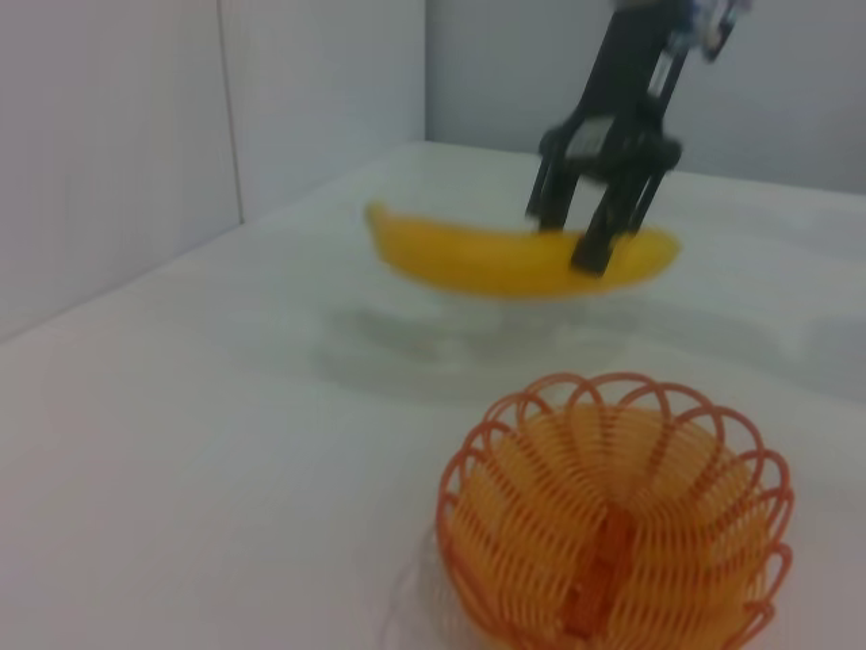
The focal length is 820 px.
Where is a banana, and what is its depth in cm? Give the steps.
Location: (455, 257)
Edges: (516, 298), (522, 233)
Size in the image = sqrt((522 - 516)**2 + (298 - 233)**2) = 65 px
Real size ~ 3.3 cm
Distance = focal length * real size / size in the image = 820 * 3.3 / 65 = 41.6 cm
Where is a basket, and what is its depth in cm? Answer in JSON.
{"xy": [609, 522], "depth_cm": 35.7}
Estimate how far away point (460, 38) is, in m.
0.92
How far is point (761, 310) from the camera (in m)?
0.56
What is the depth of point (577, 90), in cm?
88.9
